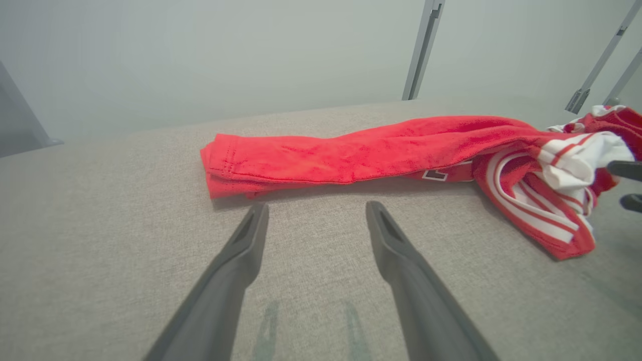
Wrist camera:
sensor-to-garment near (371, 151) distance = 225 mm
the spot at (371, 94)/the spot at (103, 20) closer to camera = the spot at (103, 20)
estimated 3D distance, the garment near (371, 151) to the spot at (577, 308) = 183 mm
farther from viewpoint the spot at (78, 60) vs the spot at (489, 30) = the spot at (489, 30)
